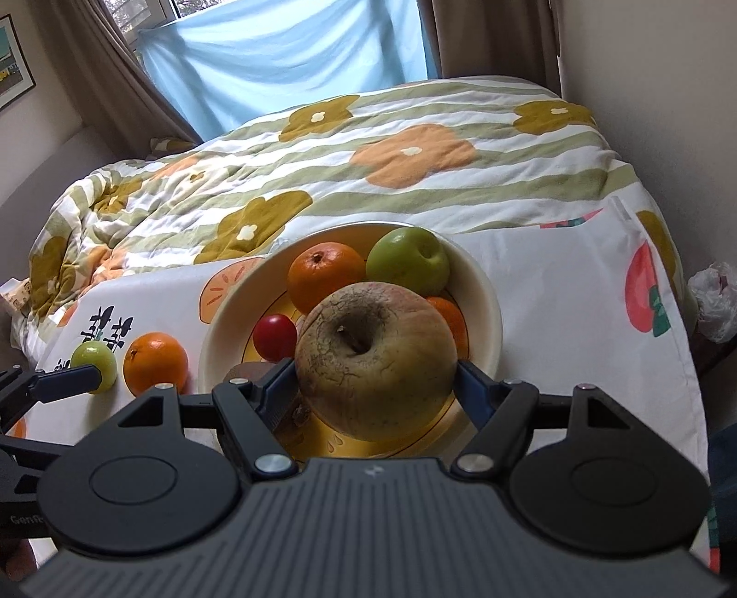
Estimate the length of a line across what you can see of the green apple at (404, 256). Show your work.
Actual size ≈ 5.2 cm
Edges: (373, 247), (449, 270)
Apparent size = √((449 − 373)² + (270 − 247)²) = 79 px
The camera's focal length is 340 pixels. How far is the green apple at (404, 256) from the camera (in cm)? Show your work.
Depth = focal length × actual size / apparent size = 340 × 5.2 / 79 = 22.4 cm
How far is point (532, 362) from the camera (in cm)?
19.6
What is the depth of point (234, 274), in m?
0.328
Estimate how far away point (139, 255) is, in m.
0.836
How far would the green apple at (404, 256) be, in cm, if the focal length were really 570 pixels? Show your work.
Depth = focal length × actual size / apparent size = 570 × 5.2 / 79 = 37.5 cm
